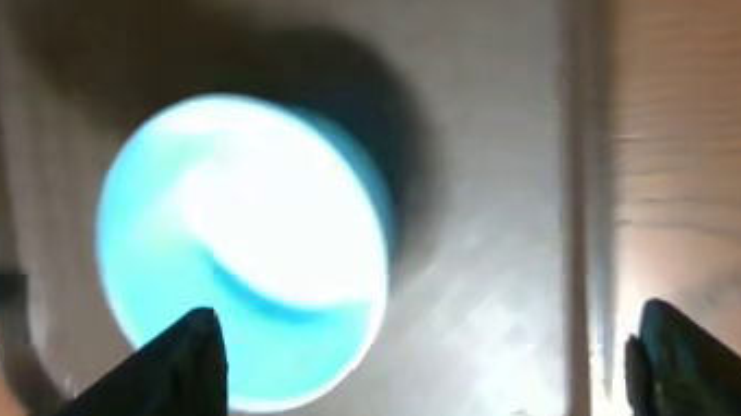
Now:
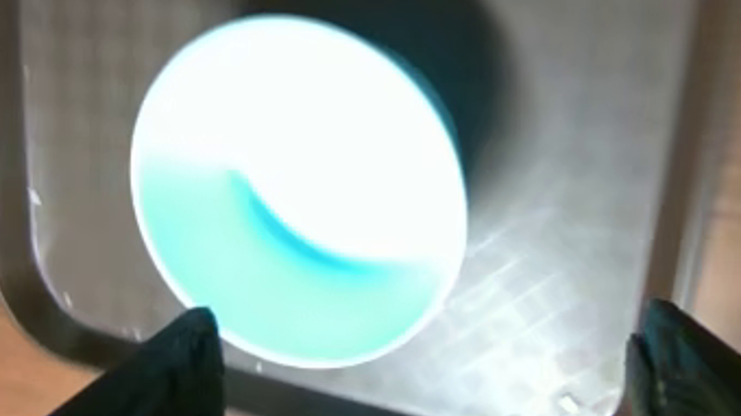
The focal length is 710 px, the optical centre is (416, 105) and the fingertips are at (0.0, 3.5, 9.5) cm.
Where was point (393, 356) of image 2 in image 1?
[353, 391]
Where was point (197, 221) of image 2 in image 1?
[161, 285]
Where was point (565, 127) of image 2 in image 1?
[474, 159]
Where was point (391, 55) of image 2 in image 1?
[311, 118]
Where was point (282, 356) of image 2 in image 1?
[255, 402]
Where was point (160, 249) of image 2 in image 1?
[127, 313]
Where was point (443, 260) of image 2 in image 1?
[370, 295]
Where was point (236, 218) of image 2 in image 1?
[198, 281]
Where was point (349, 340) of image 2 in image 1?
[307, 380]
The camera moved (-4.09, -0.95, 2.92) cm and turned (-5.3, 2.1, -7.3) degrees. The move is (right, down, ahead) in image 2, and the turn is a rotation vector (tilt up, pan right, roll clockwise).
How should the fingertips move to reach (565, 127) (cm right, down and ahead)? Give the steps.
In image 1: (474, 159)
Lens distortion: small
Corrected for the turn = (474, 159) rotated by (5.3, -2.1, 7.3) degrees = (445, 99)
Parallax in x = 445 − 565 = -120 px
Pixels from centre = 445 − 416 = 29 px
Depth = (focal length × move right − pixels from centre × move ahead) ÷ parallax = (710 × (-4.09) − 29 × 2.92) ÷ (-120) = (-2903.9 − 84.68) ÷ (-120) = -2988.58 ÷ (-120) = 24.9 cm
Right of the camera = (x − centre x) × depth ÷ focal length = (565 − 416) × 24.9 ÷ 710 = 5.2 cm
Down from the camera = (y − centre y) × depth ÷ focal length = (127 − 105) × 24.9 ÷ 710 = 0.8 cm
From the fingertips = (right, down, depth) − fingertips = (5.2, 0.8, 24.9) − (0.0, 3.5, 9.5) = (5.2, -2.7, 15.4) cm
Between the fingers? no
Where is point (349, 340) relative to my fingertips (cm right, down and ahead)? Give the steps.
In image 1: (307, 380)
Lens distortion: small
Corrected for the turn = (307, 380) rotated by (5.3, -2.1, 7.3) degrees = (255, 292)
Parallax in x = 255 − 349 = -94 px
Pixels from centre = 255 − 416 = -161 px
Depth = (focal length × move right − pixels from centre × move ahead) ÷ parallax = (710 × (-4.09) − (-161) × 2.92) ÷ (-94) = (-2903.9 − (-470.12)) ÷ (-94) = -2433.78 ÷ (-94) = 25.9 cm
Right of the camera = (x − centre x) × depth ÷ focal length = (349 − 416) × 25.9 ÷ 710 = -2.4 cm
Down from the camera = (y − centre y) × depth ÷ focal length = (340 − 105) × 25.9 ÷ 710 = 8.6 cm
From the fingertips = (right, down, depth) − fingertips = (-2.4, 8.6, 25.9) − (0.0, 3.5, 9.5) = (-2.4, 5.1, 16.4) cm
Between the fingers? no
